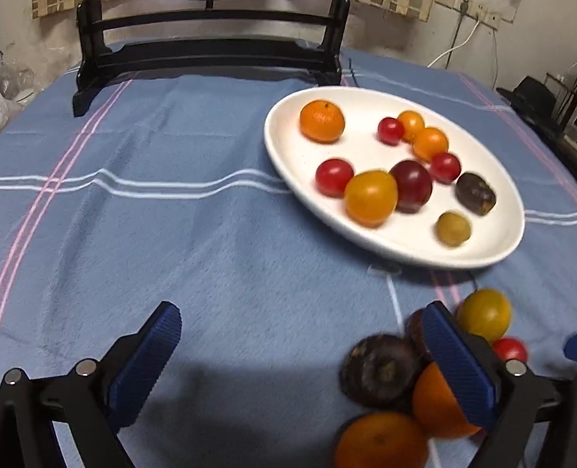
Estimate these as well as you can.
Operator: From this vantage point, how far off is point (222, 135)?
Robot: About 0.282 m from the camera.
Operator: What's the range from the camera to point (181, 14)?
Robot: That's 0.288 m.
Operator: Say which is nearer to the lens: point (180, 260) or point (70, 338).
Robot: Point (70, 338) sits closer.
Operator: Along the viewing direction, how far away is point (459, 307)?
Robot: The depth is 0.169 m.
Operator: Estimate the distance that separates point (180, 260) and point (207, 81).
Robot: The distance is about 0.287 m.
Operator: Using depth, how far is point (70, 338) from point (459, 307)?
Robot: About 0.242 m.
Operator: Please identify which of point (207, 81) and point (49, 225) is nearest the camera.
Robot: Point (49, 225), it seems.
